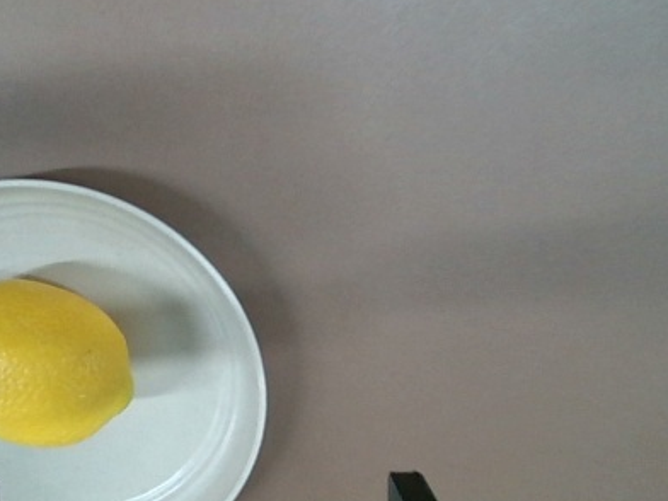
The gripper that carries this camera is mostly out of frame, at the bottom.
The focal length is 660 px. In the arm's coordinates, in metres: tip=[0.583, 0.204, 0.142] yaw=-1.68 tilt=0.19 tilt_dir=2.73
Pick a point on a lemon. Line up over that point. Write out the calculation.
Lemon: at (29, 362)
Going straight down, the gripper lands at: (226, 303)
Gap right in the image ≈ -0.069 m
Gap up in the image ≈ -0.007 m
Image right, in the arm's axes = (cos(yaw), sin(yaw)) = (cos(-1.68), sin(-1.68)) = (-0.109, -0.994)
Image up, in the arm's axes = (-sin(yaw), cos(yaw)) = (0.994, -0.109)
Move = gap right × image right + gap up × image up = -0.069 × (-0.109, -0.994) + (-0.007) × (0.994, -0.109) = (0.001, 0.069) m
New position = tip + move = (0.583, 0.204) + (0.001, 0.069) = (0.584, 0.273) m
Length of the move = √(0.001² + 0.069²) = 0.069 m
Lined up before the move (within 0.02 m)? 0.069 ≥ 0.02, so no
